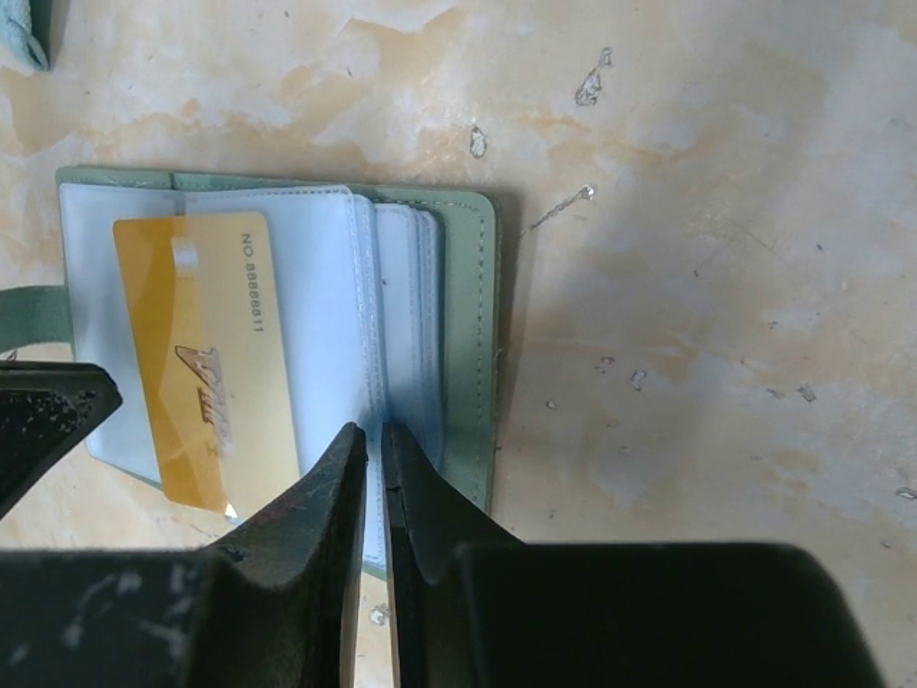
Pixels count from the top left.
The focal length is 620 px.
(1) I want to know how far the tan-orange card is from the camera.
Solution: 15.8 centimetres
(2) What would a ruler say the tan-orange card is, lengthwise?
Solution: 8.1 centimetres
